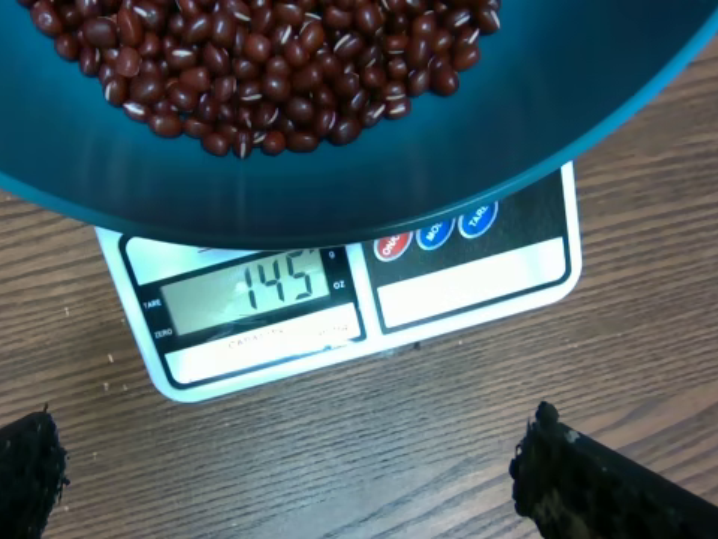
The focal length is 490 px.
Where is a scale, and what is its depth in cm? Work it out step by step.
Pixel: (247, 316)
Edge pixels: (127, 318), (579, 255)
Size in the image = sqrt((579 - 127)**2 + (318 - 255)**2) = 456 px
Real size ~ 15.3 cm
Depth = focal length * real size / size in the image = 490 * 15.3 / 456 = 16.4 cm
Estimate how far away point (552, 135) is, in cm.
7.9
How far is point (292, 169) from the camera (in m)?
0.119
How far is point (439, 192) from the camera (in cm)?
8.1
